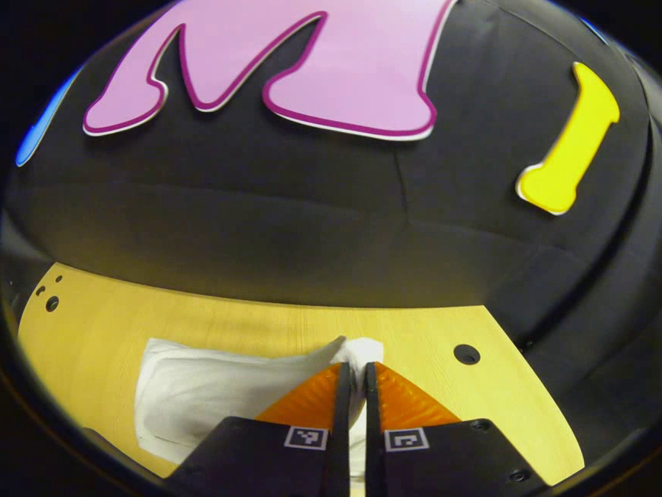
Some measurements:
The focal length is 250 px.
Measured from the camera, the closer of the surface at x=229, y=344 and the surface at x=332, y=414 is the surface at x=332, y=414.
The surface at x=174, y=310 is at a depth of 343 mm.
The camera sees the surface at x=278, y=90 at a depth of 148 mm.
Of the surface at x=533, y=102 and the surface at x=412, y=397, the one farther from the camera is the surface at x=533, y=102.
